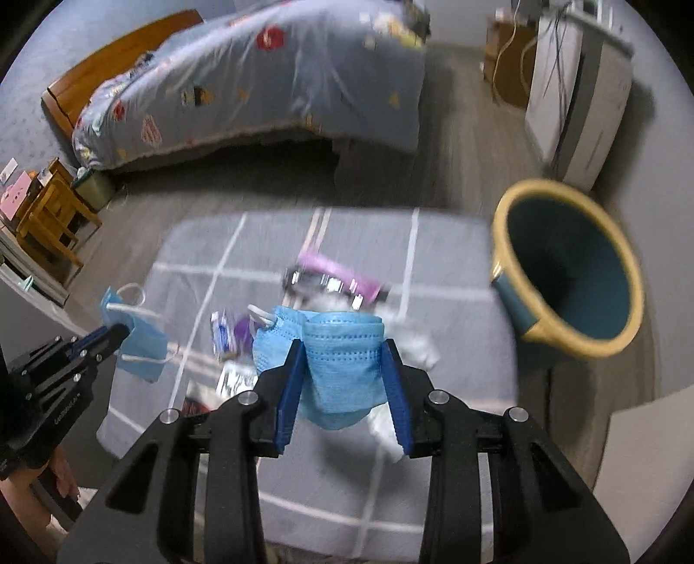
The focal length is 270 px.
How far away from the viewer does the spot at pixel 221,199 sit? [cm] Round it.

79 centimeters.

How far away from the viewer does the spot at pixel 244,200 sit? [cm] Round it.

76 centimeters.

How far away from the viewer does the spot at pixel 433,360 sit? [cm] Round it.

24 centimeters.

How far away from the viewer does the spot at pixel 482,277 sit? [cm] Round it.

27 centimeters.

